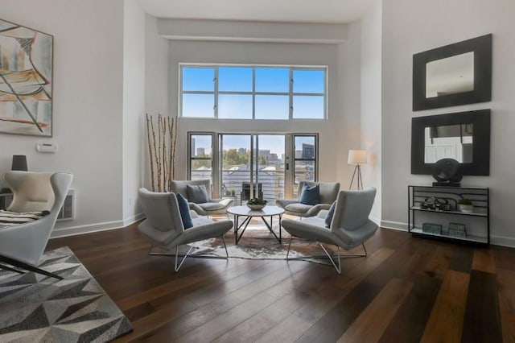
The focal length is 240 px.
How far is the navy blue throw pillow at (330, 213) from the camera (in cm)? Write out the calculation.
Endpoints: (334, 201), (327, 227)
Real span ≈ 31.3 cm
Span in pixels = √((334 - 327)² + (227 - 201)²) = 27 px
Depth = focal length · real span / span in pixels = 240 · 31.3 / 27 = 278.2 cm
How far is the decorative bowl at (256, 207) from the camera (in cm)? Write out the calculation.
Endpoints: (246, 205), (266, 205)
Real span ≈ 30.7 cm
Span in pixels = 266 - 246 = 20 px
Depth = focal length · real span / span in pixels = 240 · 30.7 / 20 = 368.4 cm
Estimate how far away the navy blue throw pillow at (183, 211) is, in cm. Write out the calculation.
Endpoints: (179, 193), (188, 228)
Real span ≈ 40.4 cm
Span in pixels = √((188 - 179)² + (228 - 193)²) = 36 px
Depth = focal length · real span / span in pixels = 240 · 40.4 / 36 = 269.3 cm
